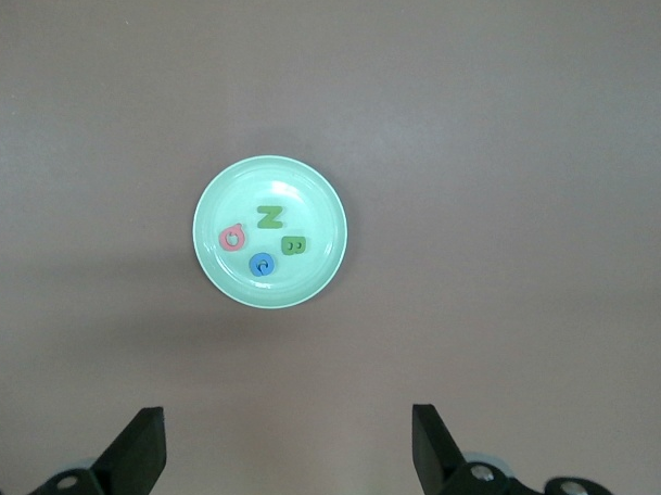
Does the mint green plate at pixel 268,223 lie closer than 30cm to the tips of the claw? No.
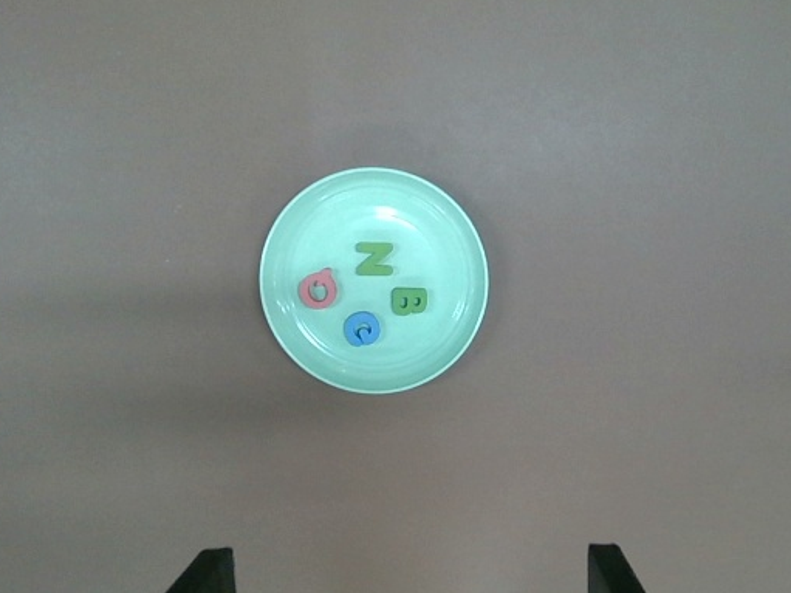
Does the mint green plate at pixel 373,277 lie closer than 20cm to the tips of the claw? No.
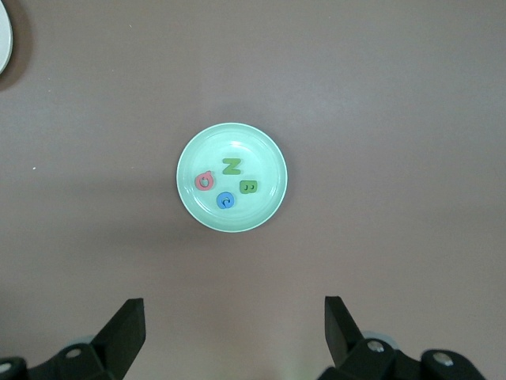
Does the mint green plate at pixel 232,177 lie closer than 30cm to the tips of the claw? No.
